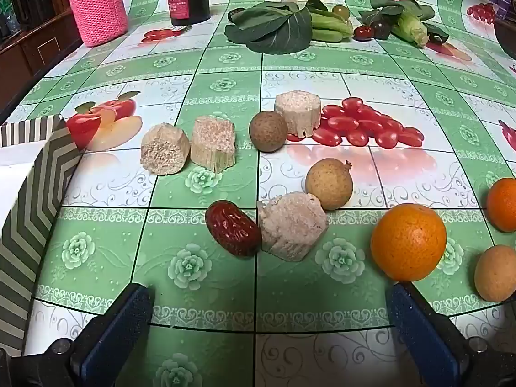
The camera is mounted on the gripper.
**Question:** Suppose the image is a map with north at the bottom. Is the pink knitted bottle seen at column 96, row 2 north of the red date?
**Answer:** no

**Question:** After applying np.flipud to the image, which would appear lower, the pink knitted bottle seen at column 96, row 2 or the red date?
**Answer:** the pink knitted bottle

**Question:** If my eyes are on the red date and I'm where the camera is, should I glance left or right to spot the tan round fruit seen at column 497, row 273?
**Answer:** right

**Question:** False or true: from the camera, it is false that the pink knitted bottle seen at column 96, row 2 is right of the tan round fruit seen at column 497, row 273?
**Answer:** true

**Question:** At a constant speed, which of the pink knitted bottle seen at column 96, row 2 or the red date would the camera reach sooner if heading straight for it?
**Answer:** the red date

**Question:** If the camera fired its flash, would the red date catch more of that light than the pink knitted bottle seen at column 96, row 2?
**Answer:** yes

